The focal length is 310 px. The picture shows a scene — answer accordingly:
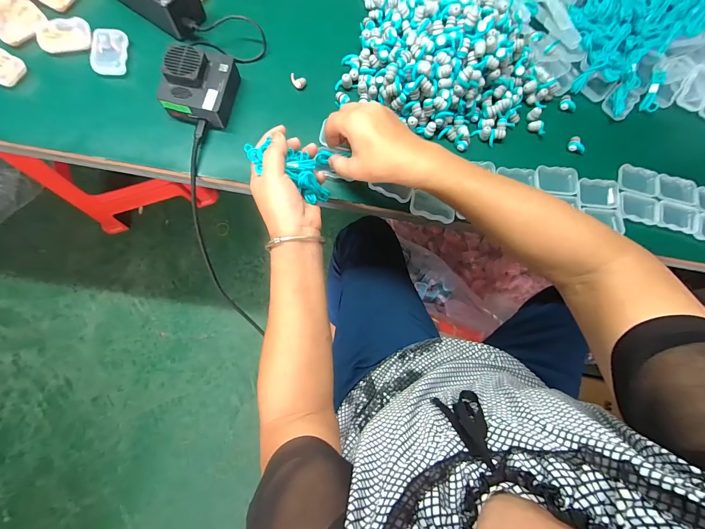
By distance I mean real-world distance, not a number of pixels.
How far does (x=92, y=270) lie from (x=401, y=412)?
3.827ft

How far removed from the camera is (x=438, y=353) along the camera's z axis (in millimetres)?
452

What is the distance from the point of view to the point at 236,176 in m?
0.39

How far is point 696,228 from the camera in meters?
0.43

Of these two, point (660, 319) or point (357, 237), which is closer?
point (660, 319)

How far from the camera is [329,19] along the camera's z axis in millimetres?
436

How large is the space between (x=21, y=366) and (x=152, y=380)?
15.91 inches

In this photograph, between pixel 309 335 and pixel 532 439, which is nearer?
pixel 532 439

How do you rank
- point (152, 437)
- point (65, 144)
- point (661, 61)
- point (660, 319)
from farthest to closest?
1. point (152, 437)
2. point (661, 61)
3. point (65, 144)
4. point (660, 319)

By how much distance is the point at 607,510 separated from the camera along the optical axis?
7.07 inches

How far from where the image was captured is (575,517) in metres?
0.18

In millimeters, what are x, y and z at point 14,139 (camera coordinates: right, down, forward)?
(-391, -145, 362)

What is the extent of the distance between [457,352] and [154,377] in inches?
38.53

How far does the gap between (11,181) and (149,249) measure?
0.47 m

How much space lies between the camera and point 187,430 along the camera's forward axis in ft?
3.25

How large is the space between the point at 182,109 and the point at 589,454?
1.650ft

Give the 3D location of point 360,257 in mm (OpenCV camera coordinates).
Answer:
(16, -14, 613)

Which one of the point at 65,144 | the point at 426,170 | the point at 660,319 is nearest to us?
the point at 660,319

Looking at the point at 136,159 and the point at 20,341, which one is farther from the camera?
the point at 20,341

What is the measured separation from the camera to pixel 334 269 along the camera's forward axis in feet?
2.11

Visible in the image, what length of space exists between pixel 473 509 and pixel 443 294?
774 millimetres

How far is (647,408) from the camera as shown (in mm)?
214

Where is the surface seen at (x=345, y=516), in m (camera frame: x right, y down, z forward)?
(-0.005, 0.171, 0.213)
